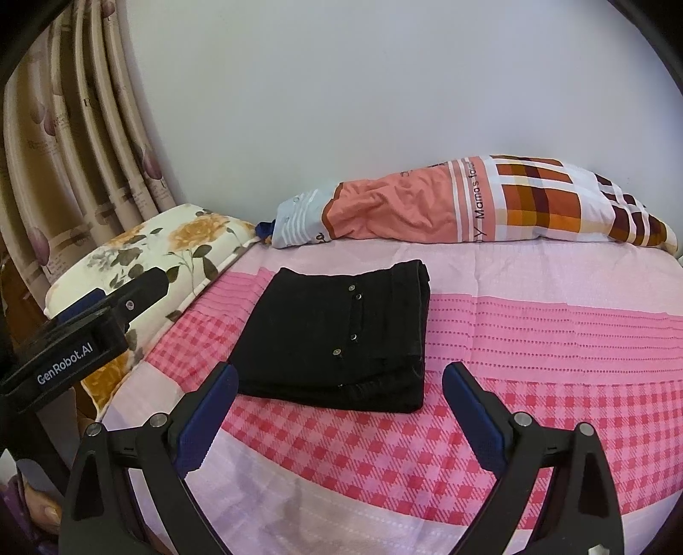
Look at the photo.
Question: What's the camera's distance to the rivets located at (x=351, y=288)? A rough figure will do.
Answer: 0.36 meters

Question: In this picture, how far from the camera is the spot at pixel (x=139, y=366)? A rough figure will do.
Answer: 0.40 meters

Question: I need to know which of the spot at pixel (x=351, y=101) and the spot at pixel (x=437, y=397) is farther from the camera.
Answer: the spot at pixel (x=351, y=101)

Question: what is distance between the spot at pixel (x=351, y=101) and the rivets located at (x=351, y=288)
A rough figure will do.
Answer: 0.44 meters

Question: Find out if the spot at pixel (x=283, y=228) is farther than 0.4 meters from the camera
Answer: yep

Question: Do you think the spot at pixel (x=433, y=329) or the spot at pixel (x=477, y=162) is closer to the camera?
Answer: the spot at pixel (x=433, y=329)

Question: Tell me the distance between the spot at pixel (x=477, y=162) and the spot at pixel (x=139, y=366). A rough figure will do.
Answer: 0.79 meters

